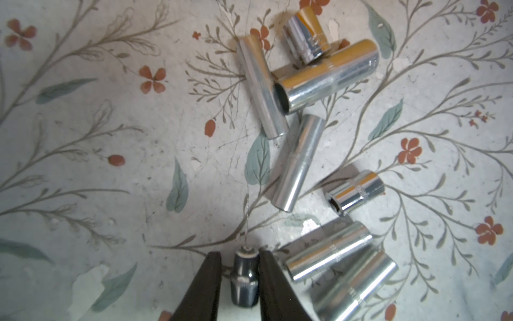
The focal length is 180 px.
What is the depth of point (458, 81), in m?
0.103
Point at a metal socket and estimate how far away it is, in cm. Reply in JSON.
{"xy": [292, 176], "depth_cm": 9.6}
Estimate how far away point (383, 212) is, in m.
0.102
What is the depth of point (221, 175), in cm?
9.5
